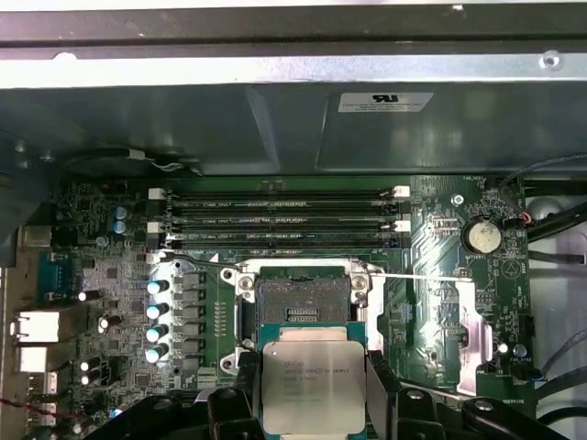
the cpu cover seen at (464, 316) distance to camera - 7 in
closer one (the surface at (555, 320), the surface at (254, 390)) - the surface at (254, 390)
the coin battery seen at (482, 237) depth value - 9 in
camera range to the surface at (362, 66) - 3 in
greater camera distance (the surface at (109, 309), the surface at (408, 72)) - the surface at (109, 309)
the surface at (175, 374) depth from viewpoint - 9 in
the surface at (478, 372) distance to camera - 9 in
